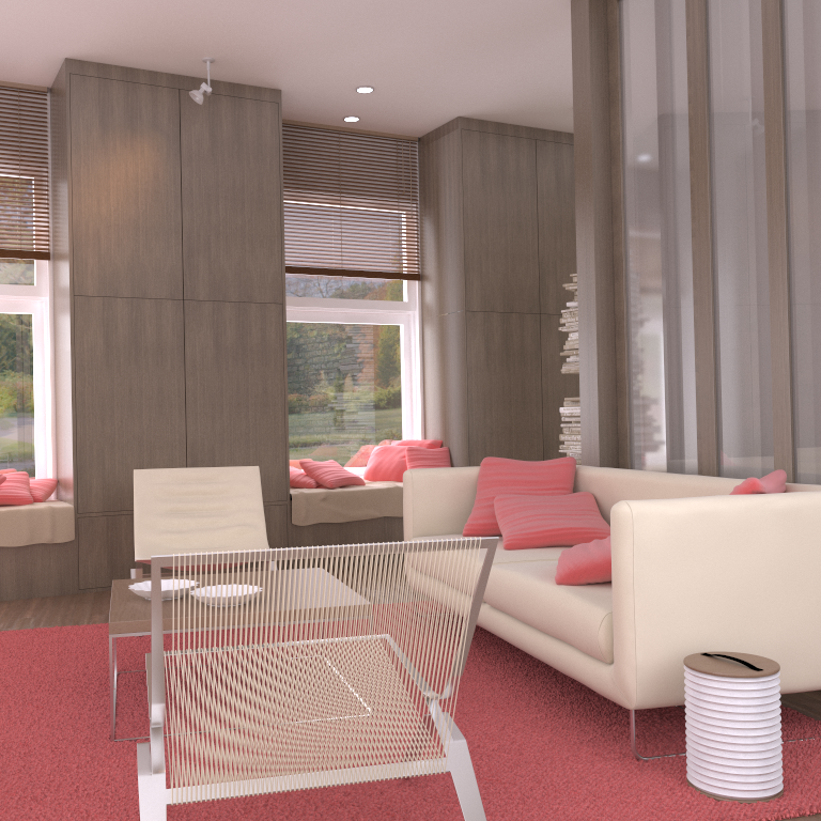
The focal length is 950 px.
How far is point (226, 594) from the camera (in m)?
3.211
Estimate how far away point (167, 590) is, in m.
3.354
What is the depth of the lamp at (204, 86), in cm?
580.6
